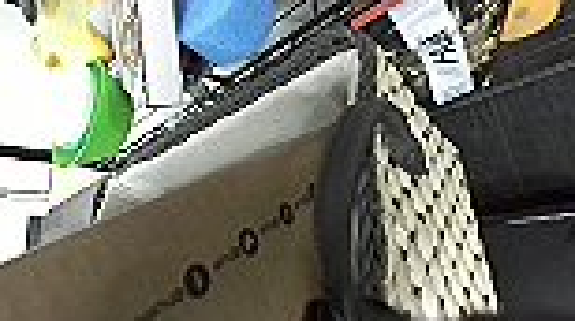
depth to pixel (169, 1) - 36.8 centimetres
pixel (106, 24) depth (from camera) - 59.9 centimetres
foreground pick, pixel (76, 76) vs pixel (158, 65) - pixel (158, 65)
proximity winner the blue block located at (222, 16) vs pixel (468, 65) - the blue block located at (222, 16)
